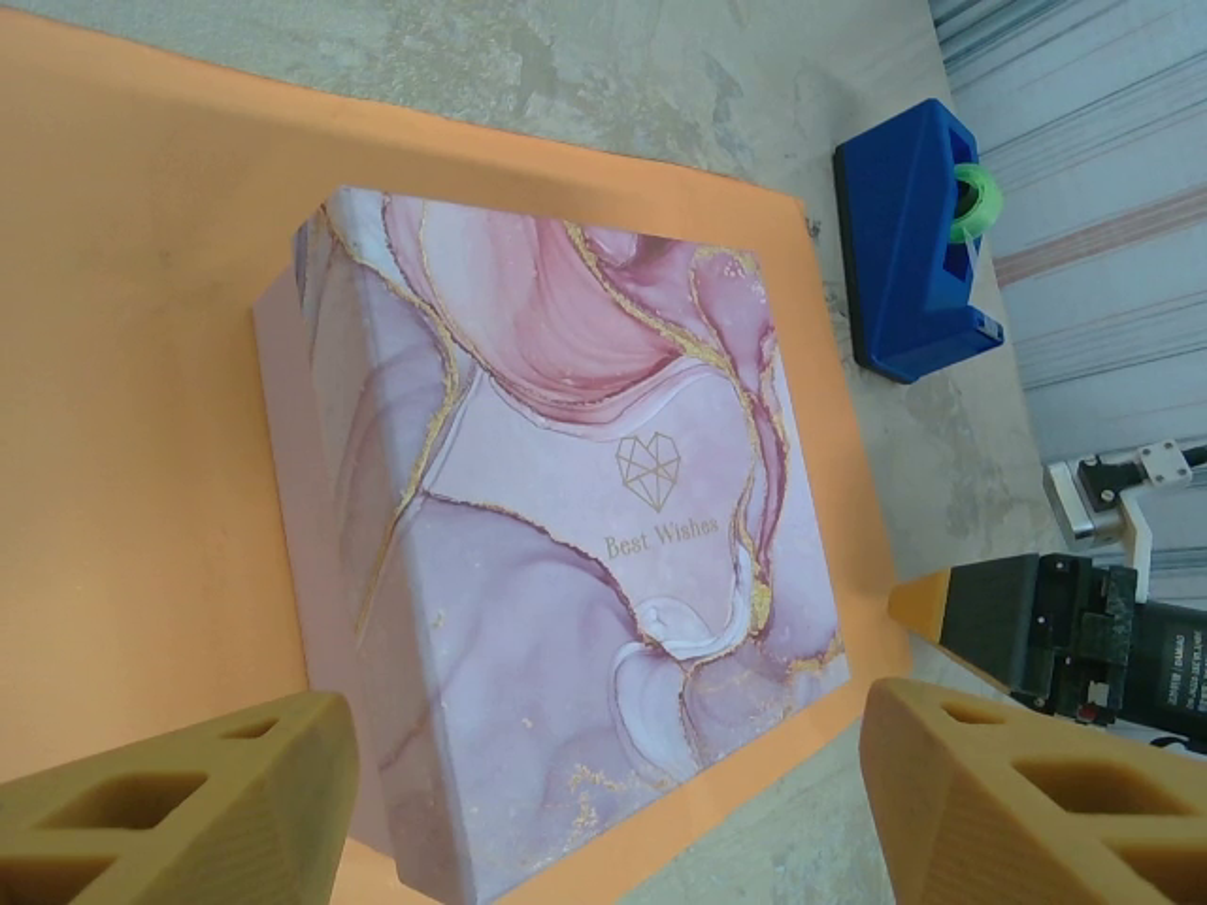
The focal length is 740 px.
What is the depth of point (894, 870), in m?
0.086
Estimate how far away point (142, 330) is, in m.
0.184
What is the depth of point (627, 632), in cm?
18.2
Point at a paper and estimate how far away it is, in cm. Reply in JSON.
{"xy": [153, 378], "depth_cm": 18.4}
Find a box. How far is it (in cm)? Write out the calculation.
Pixel: (568, 511)
Edge pixels: (499, 211), (631, 813)
Span in pixels = sqrt((631 - 499)^2 + (813 - 211)^2) = 616 px
Real span: about 14.6 cm
Depth = focal length * real span / span in pixels = 740 * 14.6 / 616 = 17.5 cm
